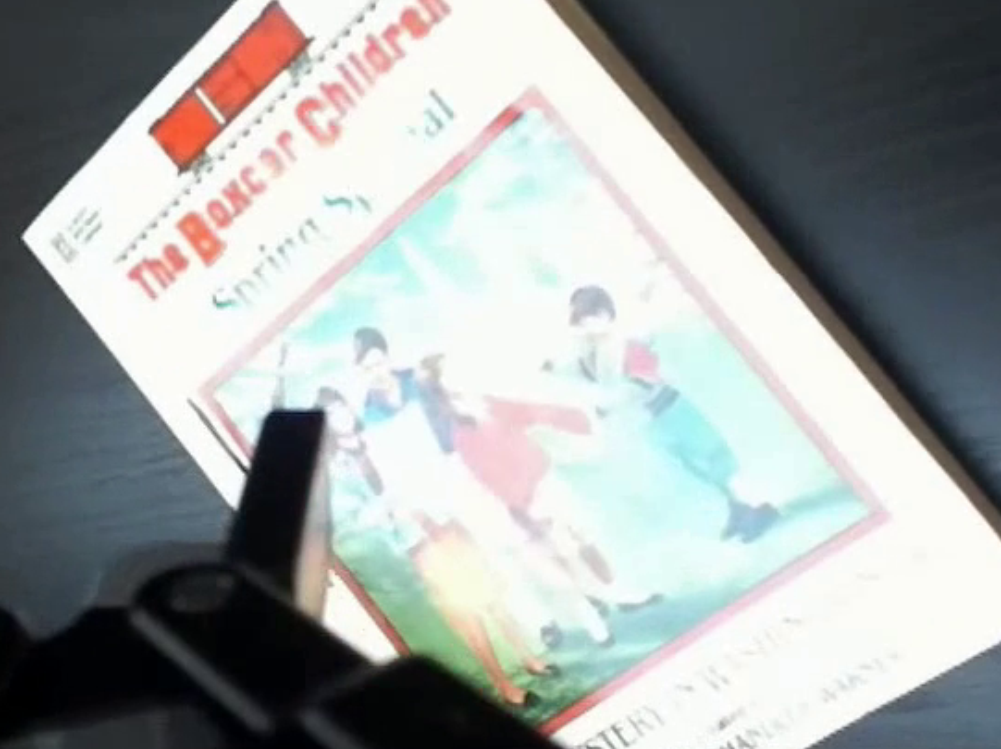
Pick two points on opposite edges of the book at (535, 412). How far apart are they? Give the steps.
Real size ~ 19.3 cm
Endpoints: (216, 25), (810, 746)
Apparent size = sqrt((810 - 216)**2 + (746 - 25)**2) = 934 px
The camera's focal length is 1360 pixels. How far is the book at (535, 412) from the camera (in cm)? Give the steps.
Depth = focal length * real size / apparent size = 1360 * 19.3 / 934 = 28.1 cm
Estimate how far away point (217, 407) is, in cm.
30.7
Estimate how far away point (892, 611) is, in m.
0.27
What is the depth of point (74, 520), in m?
0.34
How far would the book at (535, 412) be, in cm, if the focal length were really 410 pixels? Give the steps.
Depth = focal length * real size / apparent size = 410 * 19.3 / 934 = 8.5 cm
